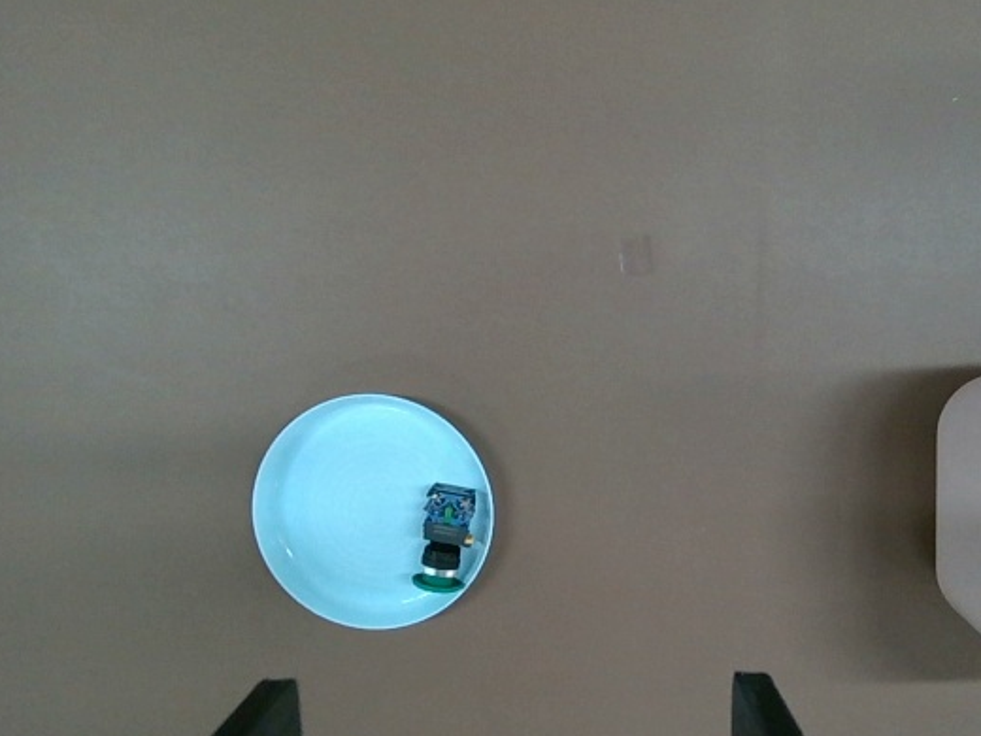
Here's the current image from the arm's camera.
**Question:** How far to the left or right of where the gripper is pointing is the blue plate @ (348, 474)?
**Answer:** Left 0.161m

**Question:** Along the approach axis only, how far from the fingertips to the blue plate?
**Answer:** 0.405m

